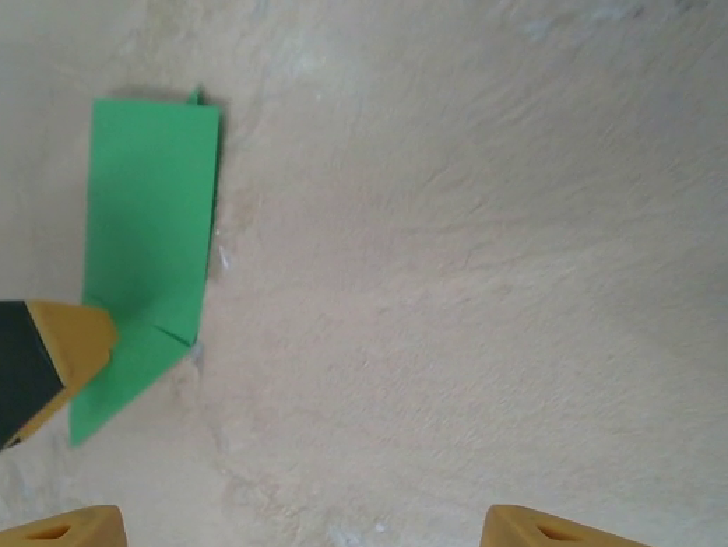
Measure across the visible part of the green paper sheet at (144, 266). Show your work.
Actual size ≈ 14.1 cm
Endpoints: (135, 395), (157, 102)
Apparent size = sqrt((157 - 135)^2 + (395 - 102)^2) = 294 px
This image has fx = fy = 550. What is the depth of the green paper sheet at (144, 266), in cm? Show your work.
Distance from the camera = focal length * actual size / apparent size = 550 * 14.1 / 294 = 26.4 cm
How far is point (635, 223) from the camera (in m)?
0.133
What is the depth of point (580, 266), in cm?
14.1
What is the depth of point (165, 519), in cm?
27.1
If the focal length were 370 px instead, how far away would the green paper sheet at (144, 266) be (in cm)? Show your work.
Distance from the camera = focal length * actual size / apparent size = 370 * 14.1 / 294 = 17.7 cm
